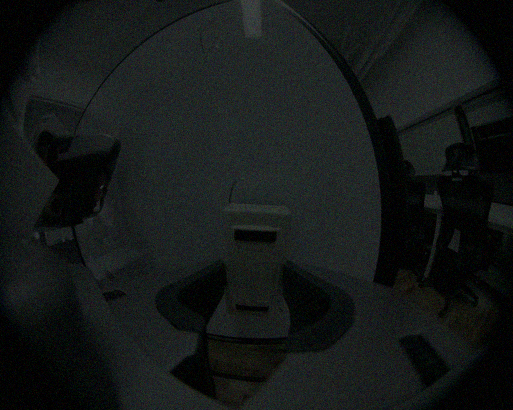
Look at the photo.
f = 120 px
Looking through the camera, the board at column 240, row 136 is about 12.1 centimetres away.
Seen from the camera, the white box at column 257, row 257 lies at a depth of 9.4 centimetres.
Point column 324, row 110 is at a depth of 11.1 centimetres.
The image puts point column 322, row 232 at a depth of 12.0 centimetres.
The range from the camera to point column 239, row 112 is 11.9 centimetres.
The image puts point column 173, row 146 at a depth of 12.7 centimetres.
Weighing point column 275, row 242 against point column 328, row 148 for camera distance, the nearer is point column 275, row 242.
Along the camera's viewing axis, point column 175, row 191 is 13.0 centimetres out.
